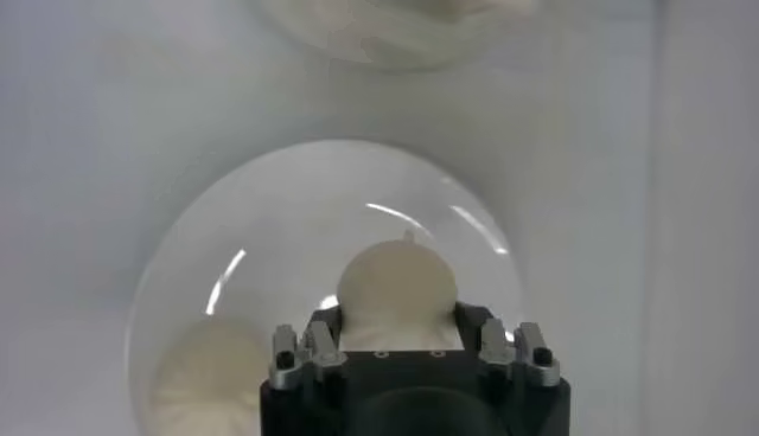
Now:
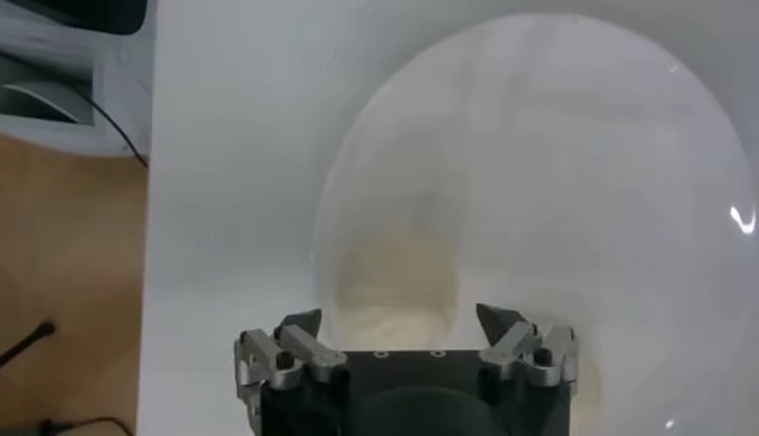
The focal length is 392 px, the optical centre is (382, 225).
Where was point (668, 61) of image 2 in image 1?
[437, 173]
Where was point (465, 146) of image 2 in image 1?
[275, 247]
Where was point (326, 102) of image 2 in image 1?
[147, 214]
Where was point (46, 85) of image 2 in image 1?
out of view
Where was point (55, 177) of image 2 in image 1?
out of view
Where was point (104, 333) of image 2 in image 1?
out of view
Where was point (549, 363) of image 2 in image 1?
on the gripper
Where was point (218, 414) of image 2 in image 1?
out of view
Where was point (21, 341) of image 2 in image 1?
out of view
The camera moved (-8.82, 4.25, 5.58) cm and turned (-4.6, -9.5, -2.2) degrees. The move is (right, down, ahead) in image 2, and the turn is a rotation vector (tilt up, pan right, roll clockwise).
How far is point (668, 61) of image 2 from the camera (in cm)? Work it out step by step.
Same point in image 1: (437, 173)
Lens distortion: small
With the camera's turn undone = (437, 173) rotated by (4.6, 9.5, 2.2) degrees = (510, 141)
Parallax in x = 510 - 668 = -158 px
Pixels from centre = 510 - 382 = 128 px
Depth = (focal length · move right - pixels from centre · move ahead) / parallax = (392 · (-8.82) - 128 · 5.58) / (-158) = (-3457.44 - 714.24) / (-158) = -4171.68 / (-158) = 26.4 cm
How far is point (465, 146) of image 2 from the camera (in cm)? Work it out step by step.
Same point in image 1: (275, 247)
Lens distortion: small
With the camera's turn undone = (275, 247) rotated by (4.6, 9.5, 2.2) degrees = (342, 212)
Parallax in x = 342 - 465 = -123 px
Pixels from centre = 342 - 382 = -40 px
Depth = (focal length · move right - pixels from centre · move ahead) / parallax = (392 · (-8.82) - (-40) · 5.58) / (-123) = (-3457.44 - (-223.2)) / (-123) = -3234.24 / (-123) = 26.3 cm
